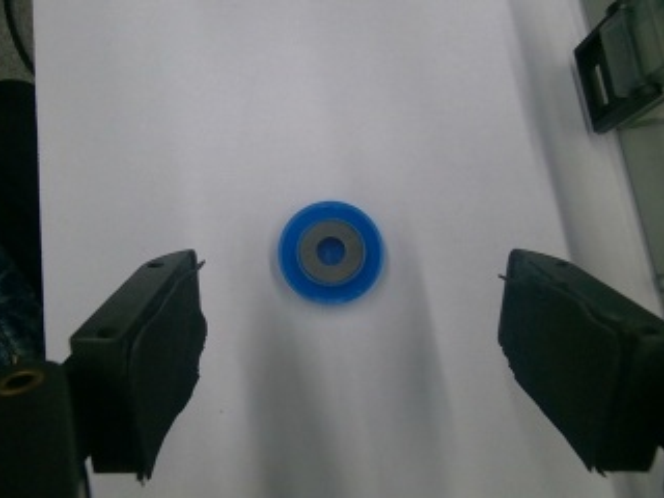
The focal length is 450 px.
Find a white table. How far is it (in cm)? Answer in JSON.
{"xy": [287, 94], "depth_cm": 13.9}
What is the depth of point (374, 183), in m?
0.135
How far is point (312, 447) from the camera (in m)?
0.125
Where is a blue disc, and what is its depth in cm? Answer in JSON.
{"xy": [328, 250], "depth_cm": 12.7}
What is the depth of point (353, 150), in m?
0.137
